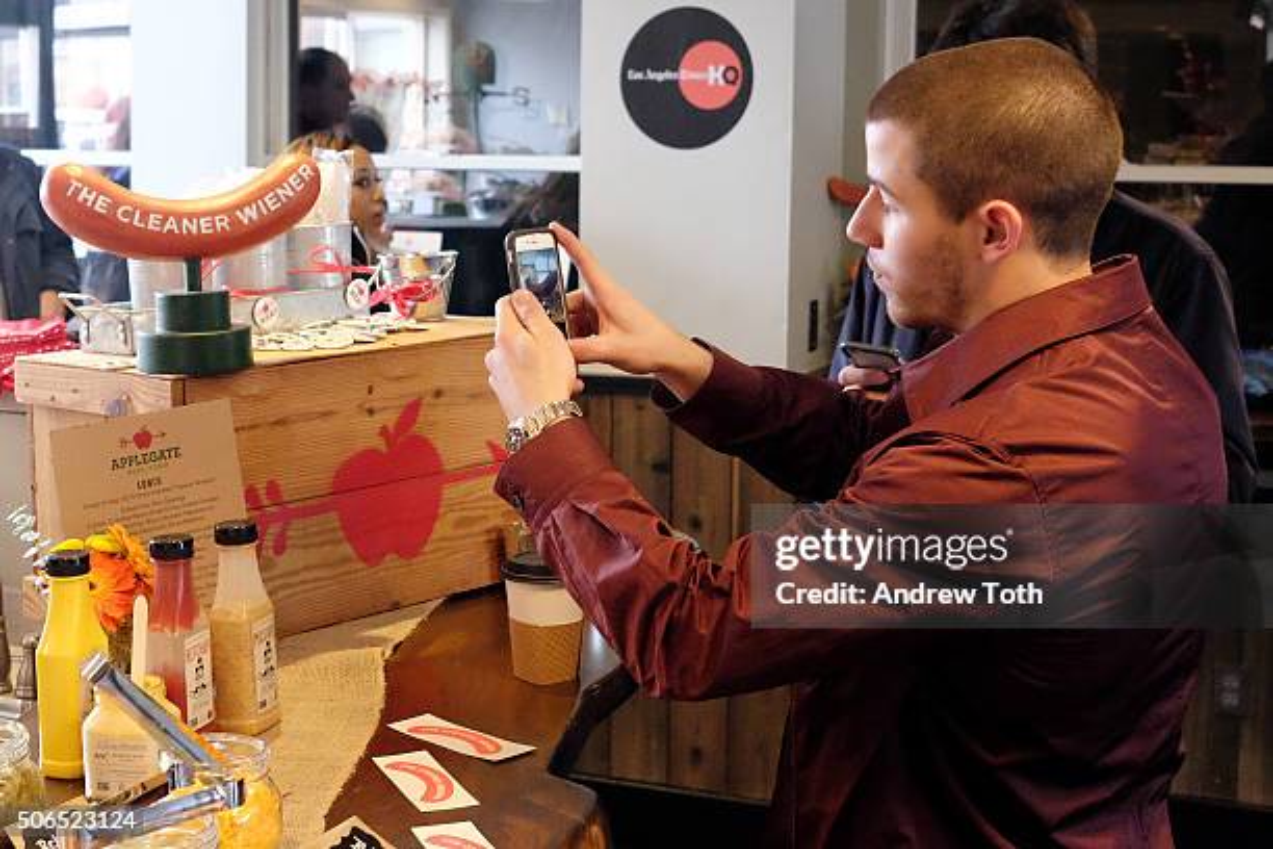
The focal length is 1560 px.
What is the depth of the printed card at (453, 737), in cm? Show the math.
Endpoints: (388, 724), (535, 748)
Physical size ≈ 16.0 cm
Size in pixels = sqrt((535 - 388)^2 + (748 - 724)^2) = 149 px
Depth = focal length * physical size / size in pixels = 1560 * 16.0 / 149 = 167.5 cm
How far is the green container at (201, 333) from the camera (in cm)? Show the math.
Endpoints: (137, 340), (252, 340)
Physical size ≈ 13.4 cm
Size in pixels = 252 - 137 = 115 px
Depth = focal length * physical size / size in pixels = 1560 * 13.4 / 115 = 181.8 cm
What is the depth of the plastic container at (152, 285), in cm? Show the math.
Endpoints: (129, 284), (185, 284)
Physical size ≈ 7.0 cm
Size in pixels = 185 - 129 = 56 px
Depth = focal length * physical size / size in pixels = 1560 * 7.0 / 56 = 195.0 cm
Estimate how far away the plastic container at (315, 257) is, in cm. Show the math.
Endpoints: (287, 256), (352, 257)
Physical size ≈ 9.0 cm
Size in pixels = sqrt((352 - 287)^2 + (257 - 256)^2) = 65 px
Depth = focal length * physical size / size in pixels = 1560 * 9.0 / 65 = 216.0 cm
